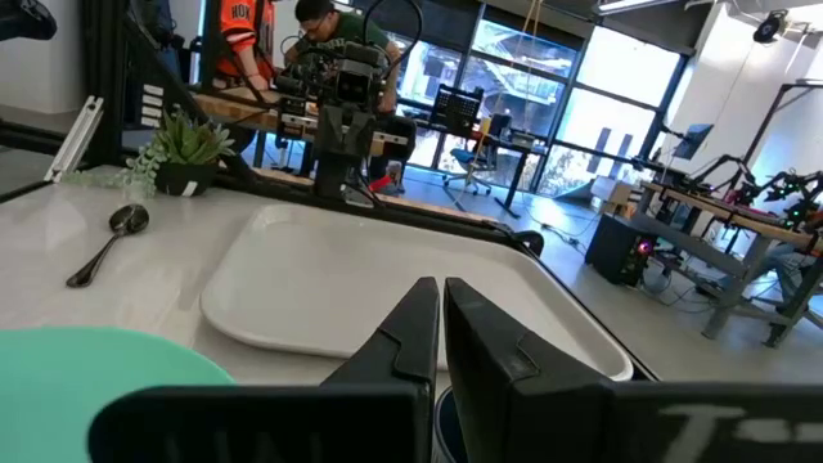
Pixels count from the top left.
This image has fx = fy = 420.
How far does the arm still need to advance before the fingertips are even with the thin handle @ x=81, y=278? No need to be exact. Approximately 10 inches.
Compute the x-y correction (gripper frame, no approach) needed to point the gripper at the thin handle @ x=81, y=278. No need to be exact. Left by 12 inches / down by 5 inches.
